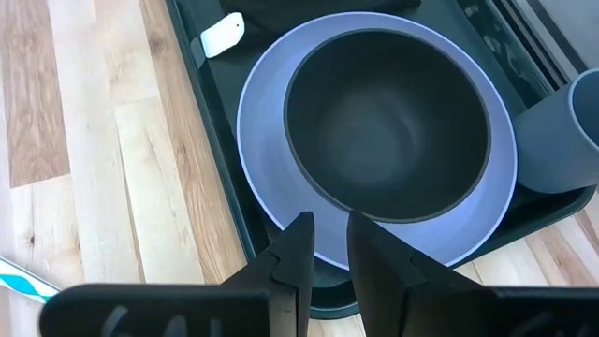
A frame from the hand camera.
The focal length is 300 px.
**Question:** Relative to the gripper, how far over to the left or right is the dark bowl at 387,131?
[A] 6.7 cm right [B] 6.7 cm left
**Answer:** A

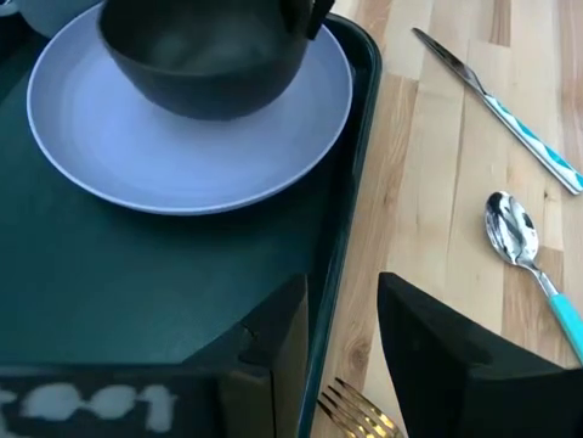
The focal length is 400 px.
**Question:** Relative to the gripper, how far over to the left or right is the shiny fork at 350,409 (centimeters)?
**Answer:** 1.4 cm right.

